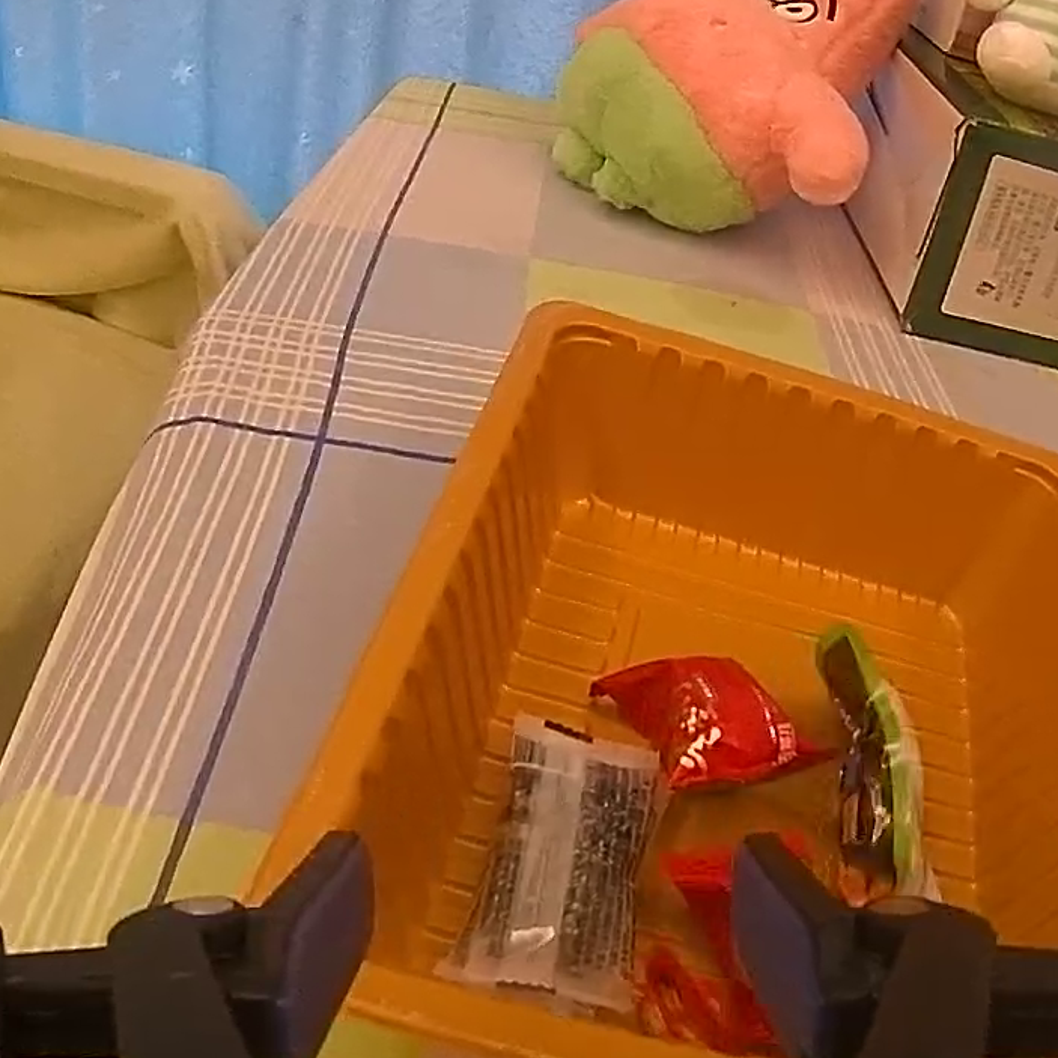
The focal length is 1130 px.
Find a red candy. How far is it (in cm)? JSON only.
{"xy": [708, 721], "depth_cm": 30.5}
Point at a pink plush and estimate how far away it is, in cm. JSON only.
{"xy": [700, 97], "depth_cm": 55.0}
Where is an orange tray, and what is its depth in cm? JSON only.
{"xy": [649, 491], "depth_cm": 41.1}
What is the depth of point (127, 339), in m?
1.031
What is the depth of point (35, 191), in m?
0.995
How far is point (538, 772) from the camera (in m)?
0.295
